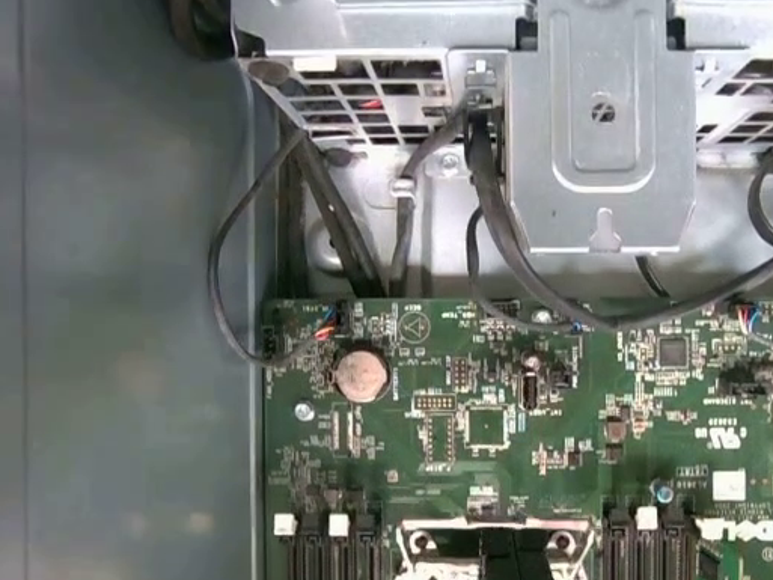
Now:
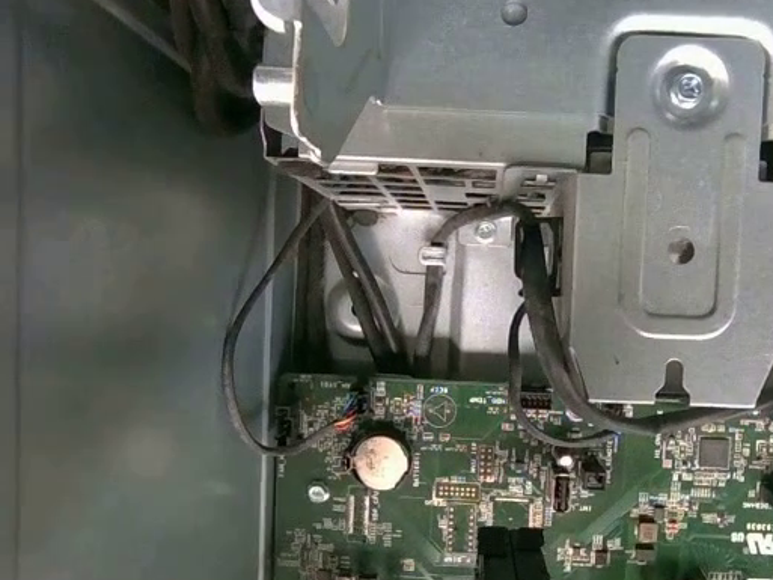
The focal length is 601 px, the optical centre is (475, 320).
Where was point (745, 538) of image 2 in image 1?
[708, 433]
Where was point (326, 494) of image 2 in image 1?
[311, 412]
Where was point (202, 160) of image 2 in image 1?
[183, 78]
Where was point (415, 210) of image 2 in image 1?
[383, 144]
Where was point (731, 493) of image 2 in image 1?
[692, 390]
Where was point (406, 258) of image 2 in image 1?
[378, 194]
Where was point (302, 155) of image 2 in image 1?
[268, 52]
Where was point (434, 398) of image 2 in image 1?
[409, 315]
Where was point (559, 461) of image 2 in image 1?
[527, 363]
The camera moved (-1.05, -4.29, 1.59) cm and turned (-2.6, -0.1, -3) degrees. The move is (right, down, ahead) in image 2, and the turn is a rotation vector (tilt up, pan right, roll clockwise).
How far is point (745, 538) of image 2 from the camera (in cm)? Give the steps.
In image 1: (708, 433)
Lens distortion: small
Corrected for the turn = (708, 433) rotated by (2.6, 0.1, 3) degrees = (702, 417)
Parallax in y = 417 - 538 = -121 px
Pixels from centre = 417 - 320 = 97 px
Depth = (focal length × move down - pixels from centre × move ahead) / parallax = (601 × (-4.29) - 97 × 1.59) / (-121) = (-2578.29 - 154.23) / (-121) = -2732.52 / (-121) = 22.6 cm
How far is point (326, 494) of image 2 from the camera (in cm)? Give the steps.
In image 1: (311, 412)
Lens distortion: small
Corrected for the turn = (311, 412) rotated by (2.6, 0.1, 3) degrees = (309, 376)
Parallax in y = 376 - 494 = -118 px
Pixels from centre = 376 - 320 = 56 px
Depth = (focal length × move down - pixels from centre × move ahead) / parallax = (601 × (-4.29) - 56 × 1.59) / (-118) = (-2578.29 - 89.04) / (-118) = -2667.33 / (-118) = 22.6 cm
